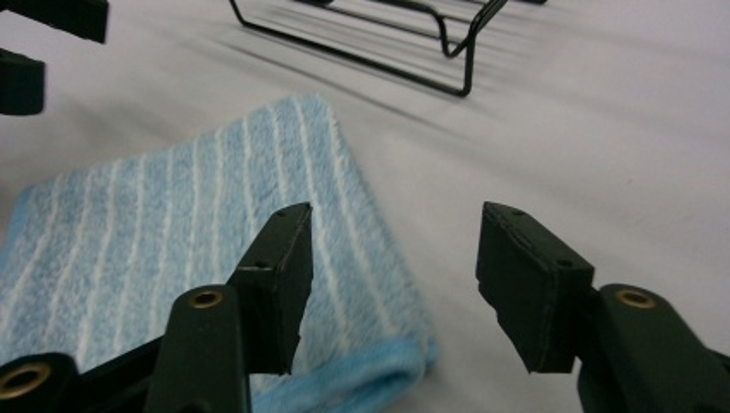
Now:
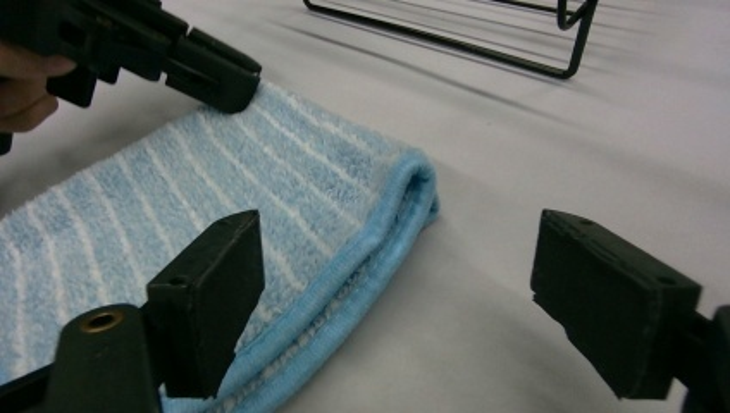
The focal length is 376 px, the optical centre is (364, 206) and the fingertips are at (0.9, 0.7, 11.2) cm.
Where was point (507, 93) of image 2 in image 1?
[414, 110]
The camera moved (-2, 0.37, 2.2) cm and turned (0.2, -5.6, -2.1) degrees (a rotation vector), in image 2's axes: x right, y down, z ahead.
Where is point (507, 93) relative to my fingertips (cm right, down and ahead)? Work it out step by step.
In image 1: (414, 110)
Lens distortion: small
With the camera's turn undone = (414, 110) rotated by (-0.2, 5.6, 2.1) degrees = (456, 112)
Parallax in x = 456 - 507 = -51 px
Pixels from centre = 456 - 364 = 92 px
Depth = (focal length * move right - pixels from centre * move ahead) / parallax = (376 * (-2) - 92 * 2.2) / (-51) = (-752 - 202.4) / (-51) = -954.4 / (-51) = 18.7 cm
Right of the camera = (x - centre x) * depth / focal length = (507 - 364) * 18.7 / 376 = 7.1 cm
Down from the camera = (y - centre y) * depth / focal length = (93 - 206) * 18.7 / 376 = -5.6 cm
From the fingertips = (right, down, depth) - fingertips = (7.1, -5.6, 18.7) - (0.9, 0.7, 11.2) = (6.2, -6.3, 7.5) cm
Between the fingers? no
